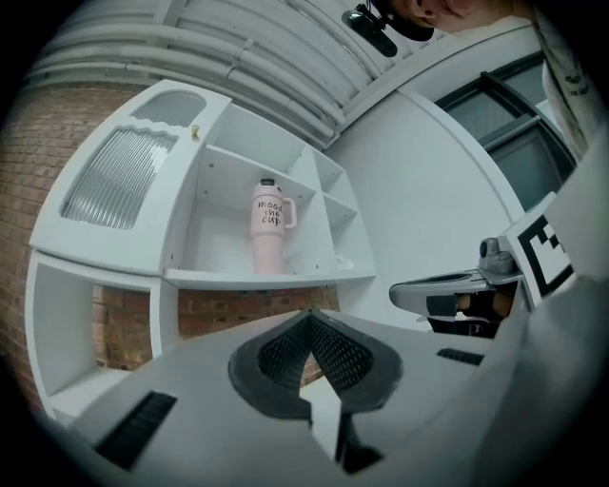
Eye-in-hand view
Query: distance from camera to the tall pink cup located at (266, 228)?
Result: Roughly 330 millimetres.
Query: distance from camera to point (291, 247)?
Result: Roughly 578 millimetres.
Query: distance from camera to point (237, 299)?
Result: Roughly 481 millimetres.
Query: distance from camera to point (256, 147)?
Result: Roughly 589 millimetres.
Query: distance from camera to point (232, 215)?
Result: Roughly 514 millimetres.
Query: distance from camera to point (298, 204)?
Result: Roughly 562 millimetres.
